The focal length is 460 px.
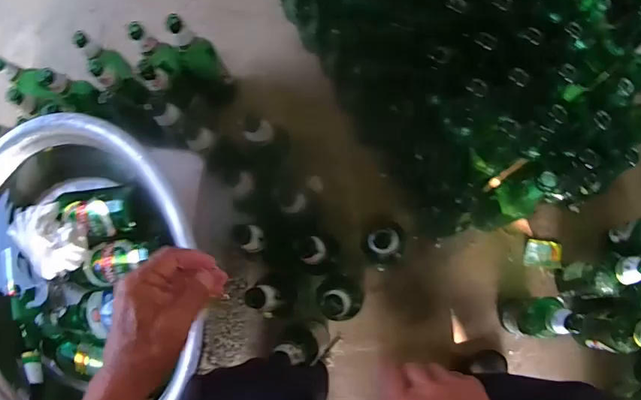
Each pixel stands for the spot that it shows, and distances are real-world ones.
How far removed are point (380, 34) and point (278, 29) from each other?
0.310 m

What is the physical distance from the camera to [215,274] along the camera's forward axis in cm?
39.6

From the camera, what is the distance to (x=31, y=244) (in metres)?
0.577

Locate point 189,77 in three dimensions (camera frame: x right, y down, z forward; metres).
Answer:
(-0.228, -0.204, 0.754)

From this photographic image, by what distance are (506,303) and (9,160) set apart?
0.859m

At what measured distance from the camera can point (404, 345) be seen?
0.775 metres

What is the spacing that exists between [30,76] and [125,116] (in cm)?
27.8

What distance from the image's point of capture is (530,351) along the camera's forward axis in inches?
29.18

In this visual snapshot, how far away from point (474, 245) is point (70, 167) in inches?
27.42

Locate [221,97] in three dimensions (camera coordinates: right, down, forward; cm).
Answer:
(-18.5, -18.6, 82.9)

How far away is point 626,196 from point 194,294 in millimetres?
844

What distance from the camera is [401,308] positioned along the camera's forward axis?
792 millimetres

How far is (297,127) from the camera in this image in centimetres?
84.9

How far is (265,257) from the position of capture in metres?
0.740

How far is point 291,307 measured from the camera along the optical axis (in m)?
0.760

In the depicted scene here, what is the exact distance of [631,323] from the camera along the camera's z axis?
0.574 metres

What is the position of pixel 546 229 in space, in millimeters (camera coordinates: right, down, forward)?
(420, 65, 795)
